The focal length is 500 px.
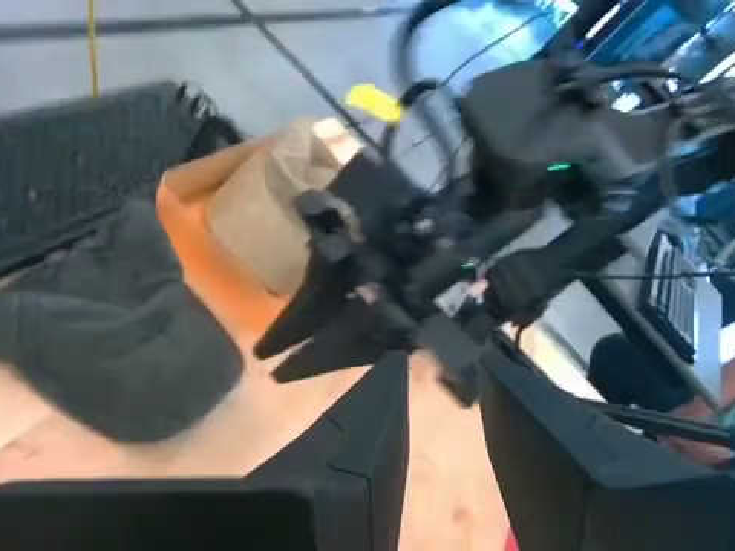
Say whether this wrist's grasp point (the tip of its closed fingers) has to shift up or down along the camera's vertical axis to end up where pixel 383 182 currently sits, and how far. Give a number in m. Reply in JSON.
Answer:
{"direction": "up", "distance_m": 0.069}

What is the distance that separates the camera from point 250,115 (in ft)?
7.156

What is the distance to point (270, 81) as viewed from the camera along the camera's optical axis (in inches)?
95.08

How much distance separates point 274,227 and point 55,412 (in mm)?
264

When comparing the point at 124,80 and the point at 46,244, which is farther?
the point at 124,80

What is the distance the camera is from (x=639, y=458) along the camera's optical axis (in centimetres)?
5.9

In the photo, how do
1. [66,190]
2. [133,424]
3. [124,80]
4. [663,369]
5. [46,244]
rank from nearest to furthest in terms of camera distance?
[133,424], [46,244], [66,190], [663,369], [124,80]

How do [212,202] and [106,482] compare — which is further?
[212,202]

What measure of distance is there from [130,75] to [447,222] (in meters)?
2.005

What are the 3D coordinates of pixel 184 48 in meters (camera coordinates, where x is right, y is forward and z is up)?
(-0.788, 2.179, 0.983)

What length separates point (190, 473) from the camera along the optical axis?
0.411 metres

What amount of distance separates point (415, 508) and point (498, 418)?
475 millimetres

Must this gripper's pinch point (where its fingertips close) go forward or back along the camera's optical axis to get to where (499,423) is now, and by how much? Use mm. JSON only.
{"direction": "back", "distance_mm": 21}

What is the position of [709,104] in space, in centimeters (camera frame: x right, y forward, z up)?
(26.8, 37.3, 13.4)

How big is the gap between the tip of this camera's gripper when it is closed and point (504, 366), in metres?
0.019

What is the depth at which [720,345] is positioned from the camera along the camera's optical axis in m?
1.101

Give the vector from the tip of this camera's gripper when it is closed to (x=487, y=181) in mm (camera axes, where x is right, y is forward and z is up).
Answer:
(50, 158, 71)

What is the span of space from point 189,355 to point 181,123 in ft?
2.495

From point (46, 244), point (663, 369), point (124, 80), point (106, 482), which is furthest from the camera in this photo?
point (124, 80)

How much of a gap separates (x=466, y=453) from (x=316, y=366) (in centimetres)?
37.0

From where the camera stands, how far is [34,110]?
859 millimetres

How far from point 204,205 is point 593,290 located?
82.3 cm

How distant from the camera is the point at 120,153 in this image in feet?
2.982

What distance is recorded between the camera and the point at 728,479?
0.116 feet

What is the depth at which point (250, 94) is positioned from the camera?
2.269m

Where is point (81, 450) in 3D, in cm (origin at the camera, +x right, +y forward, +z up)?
(-21.4, 37.8, -13.2)

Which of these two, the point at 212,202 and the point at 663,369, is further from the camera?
the point at 663,369
